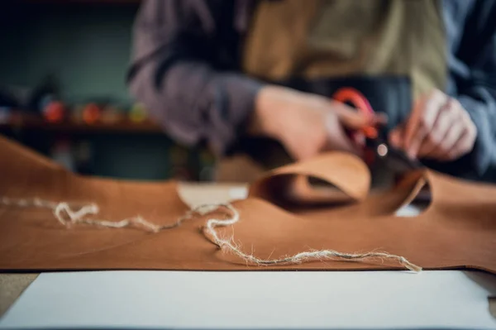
1. Please tell me the depth of the red handled scissors at [374, 136] as seen from the camera. (in inches)
approximately 42.4 in
